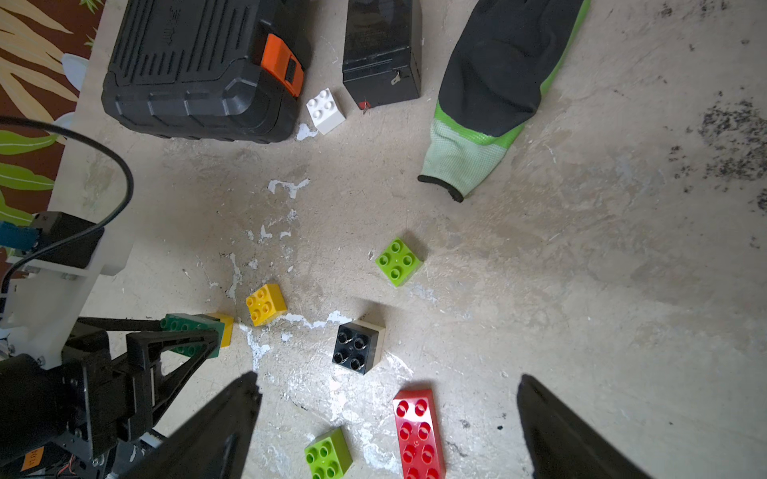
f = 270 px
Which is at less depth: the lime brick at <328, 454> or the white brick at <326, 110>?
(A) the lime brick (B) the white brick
A
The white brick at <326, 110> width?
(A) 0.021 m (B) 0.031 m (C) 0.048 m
B
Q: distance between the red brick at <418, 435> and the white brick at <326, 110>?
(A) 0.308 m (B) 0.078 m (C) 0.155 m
A
